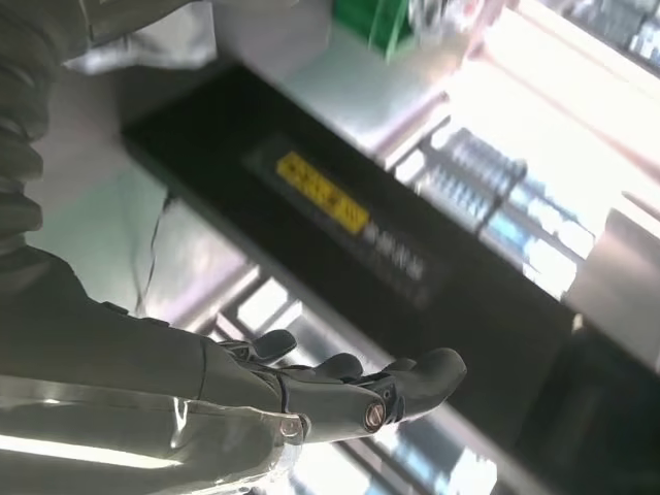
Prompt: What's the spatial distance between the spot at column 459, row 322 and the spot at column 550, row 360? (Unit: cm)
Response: approximately 7.8 cm

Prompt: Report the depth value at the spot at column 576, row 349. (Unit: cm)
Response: approximately 35.5 cm

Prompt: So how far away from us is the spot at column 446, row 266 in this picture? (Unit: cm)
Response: approximately 37.7 cm

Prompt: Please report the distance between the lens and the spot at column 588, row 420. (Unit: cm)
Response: approximately 32.6 cm

